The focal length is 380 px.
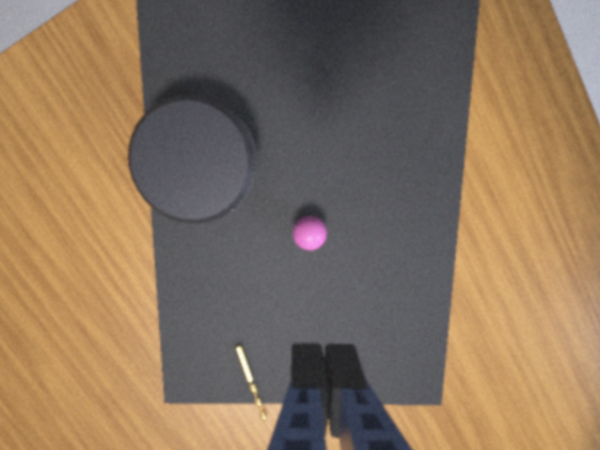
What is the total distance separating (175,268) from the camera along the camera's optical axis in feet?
0.97

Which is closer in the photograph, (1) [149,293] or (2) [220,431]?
(1) [149,293]

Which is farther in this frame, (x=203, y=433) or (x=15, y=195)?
(x=203, y=433)

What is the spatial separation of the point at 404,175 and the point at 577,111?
133 millimetres

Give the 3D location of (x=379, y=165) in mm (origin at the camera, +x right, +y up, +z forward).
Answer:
(59, 45, 284)

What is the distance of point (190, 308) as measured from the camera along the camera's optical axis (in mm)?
303

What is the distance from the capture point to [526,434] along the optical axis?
333 millimetres

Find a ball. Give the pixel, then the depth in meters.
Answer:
(309, 233), 0.268 meters

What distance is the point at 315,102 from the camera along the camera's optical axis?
27.5 cm

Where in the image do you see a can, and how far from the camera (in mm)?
[192, 159], 246 mm

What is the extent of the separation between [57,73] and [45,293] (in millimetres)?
171

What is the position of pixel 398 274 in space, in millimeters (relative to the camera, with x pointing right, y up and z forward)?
(78, -39, 301)

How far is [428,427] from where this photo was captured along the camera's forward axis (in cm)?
32.9

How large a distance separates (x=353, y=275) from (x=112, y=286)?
0.635 ft

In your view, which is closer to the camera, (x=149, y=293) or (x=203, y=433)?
(x=149, y=293)

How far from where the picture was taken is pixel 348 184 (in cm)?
28.7

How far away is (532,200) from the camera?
293 millimetres

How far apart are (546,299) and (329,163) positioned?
20.8 cm

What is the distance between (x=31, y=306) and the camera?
0.986ft
